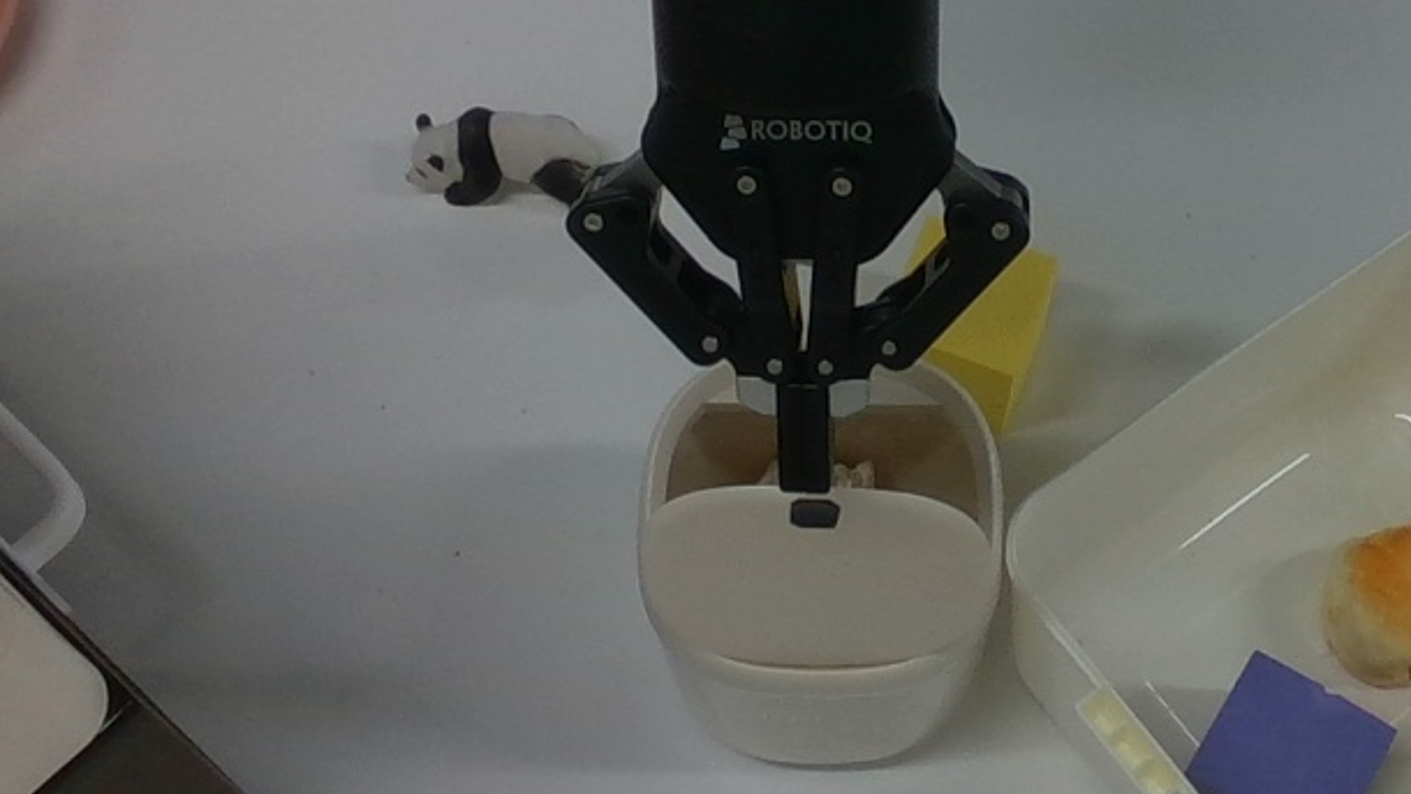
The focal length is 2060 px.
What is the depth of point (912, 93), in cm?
52.8
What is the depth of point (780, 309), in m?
0.56
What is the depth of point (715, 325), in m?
0.57
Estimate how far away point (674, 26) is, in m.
0.52
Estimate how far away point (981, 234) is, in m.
0.56
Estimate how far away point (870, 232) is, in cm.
55.7
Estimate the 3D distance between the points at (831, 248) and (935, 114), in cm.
4.6
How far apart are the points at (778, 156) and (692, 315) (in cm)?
5.4
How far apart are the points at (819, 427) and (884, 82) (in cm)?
11.4
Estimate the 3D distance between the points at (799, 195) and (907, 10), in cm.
6.3
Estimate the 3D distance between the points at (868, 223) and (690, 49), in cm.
7.2
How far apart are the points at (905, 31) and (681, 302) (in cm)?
10.4
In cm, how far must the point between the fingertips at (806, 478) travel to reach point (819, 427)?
2.7
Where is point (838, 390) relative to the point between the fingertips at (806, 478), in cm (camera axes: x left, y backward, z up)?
-1.0, 2.3, 2.6
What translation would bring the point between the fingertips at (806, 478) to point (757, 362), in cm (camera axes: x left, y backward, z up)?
1.2, 3.2, 3.4
